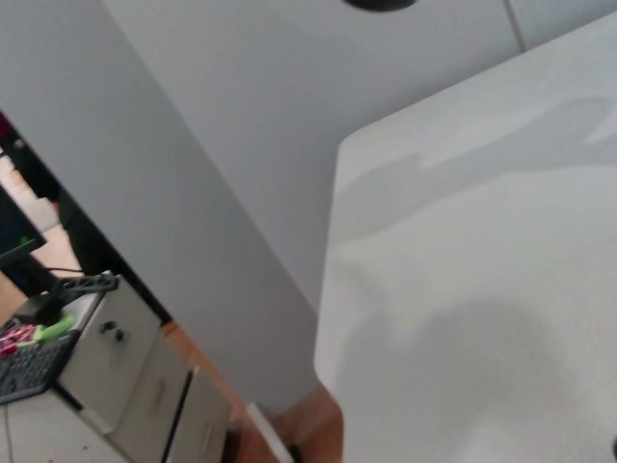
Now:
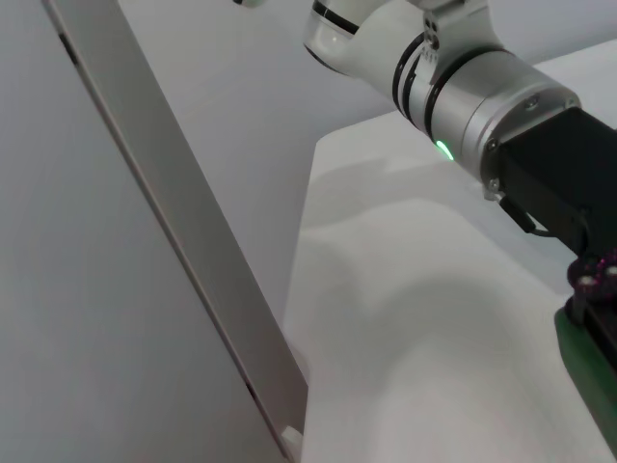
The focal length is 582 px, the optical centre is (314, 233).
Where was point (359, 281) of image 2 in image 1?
[391, 307]
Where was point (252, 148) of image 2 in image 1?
[277, 156]
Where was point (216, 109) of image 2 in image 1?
[236, 123]
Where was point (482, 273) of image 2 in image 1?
[522, 293]
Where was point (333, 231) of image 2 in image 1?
[362, 249]
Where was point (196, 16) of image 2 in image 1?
[203, 33]
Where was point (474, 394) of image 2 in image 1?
[521, 445]
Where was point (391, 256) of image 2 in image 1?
[424, 275]
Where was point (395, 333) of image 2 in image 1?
[432, 370]
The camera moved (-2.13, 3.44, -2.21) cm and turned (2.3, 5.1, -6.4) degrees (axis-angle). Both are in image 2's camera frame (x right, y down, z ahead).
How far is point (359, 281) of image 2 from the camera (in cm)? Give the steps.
Same point in image 1: (391, 307)
Lens distortion: small
With the camera's turn undone = (391, 307) rotated by (-2.3, -5.1, 6.4) degrees = (329, 335)
Disparity in y = 335 - 281 = 54 px
Pixels from centre = 335 - 233 = 102 px
Depth = (focal length × move down - pixels from centre × move ahead) / disparity = (582 × 3.44 - 102 × (-2.21)) / 54 = (2002.08 - (-225.42)) / 54 = 2227.5 / 54 = 41.2 cm
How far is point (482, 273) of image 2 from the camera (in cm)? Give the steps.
Same point in image 1: (522, 293)
Lens distortion: small
With the camera's turn undone = (522, 293) rotated by (-2.3, -5.1, 6.4) degrees = (457, 334)
Disparity in y = 334 - 273 = 61 px
Pixels from centre = 334 - 233 = 101 px
Depth = (focal length × move down - pixels from centre × move ahead) / disparity = (582 × 3.44 - 101 × (-2.21)) / 61 = (2002.08 - (-223.21)) / 61 = 2225.29 / 61 = 36.5 cm
